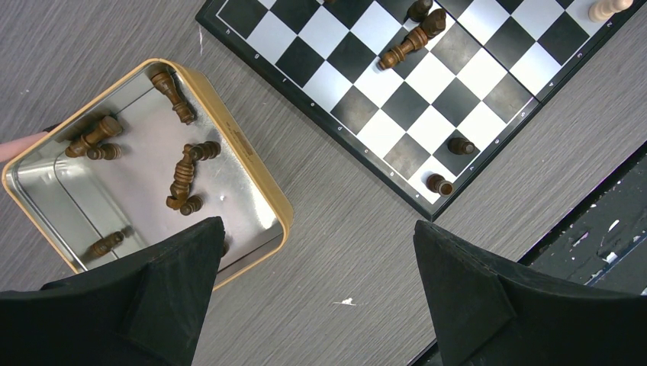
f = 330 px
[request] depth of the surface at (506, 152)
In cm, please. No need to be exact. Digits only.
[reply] 31
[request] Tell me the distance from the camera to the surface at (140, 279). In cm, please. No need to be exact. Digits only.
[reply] 8
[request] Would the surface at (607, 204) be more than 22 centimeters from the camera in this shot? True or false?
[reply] True
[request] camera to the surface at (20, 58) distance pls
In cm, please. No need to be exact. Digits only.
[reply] 31
